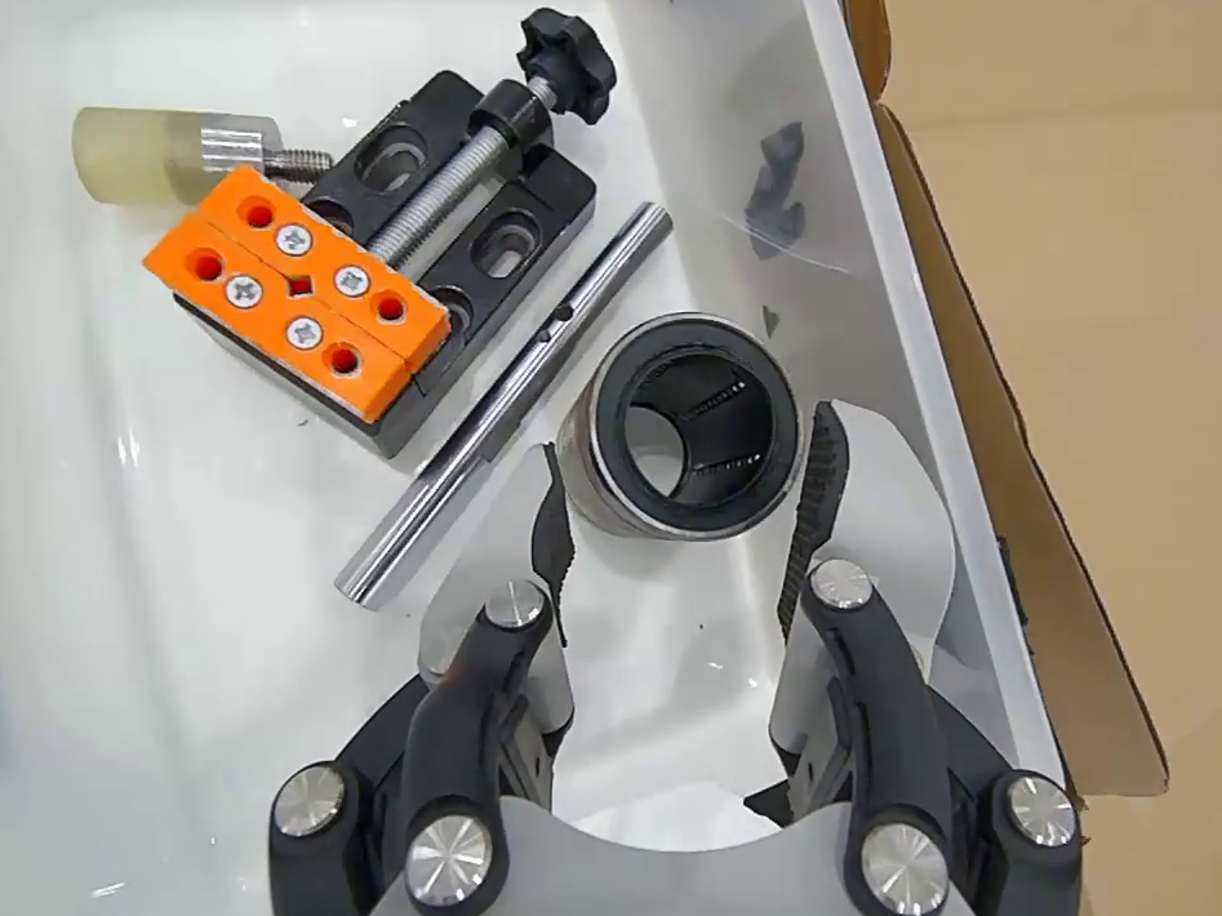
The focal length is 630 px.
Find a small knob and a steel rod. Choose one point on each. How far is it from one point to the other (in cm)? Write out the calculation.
Small knob: pixel (161, 156), depth ≈ 16.8 cm
Steel rod: pixel (509, 401), depth ≈ 19.0 cm
Difference in the image plane ≈ 11.2 cm
Depth difference = 19.0 − 16.8 = 2.2 cm
Total distance = √(difference in the image plane² + depth difference²) = √(11.2² + 2.2²) = 11.4 cm
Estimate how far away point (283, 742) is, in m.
0.167
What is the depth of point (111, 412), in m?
0.165
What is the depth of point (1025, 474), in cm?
13.1
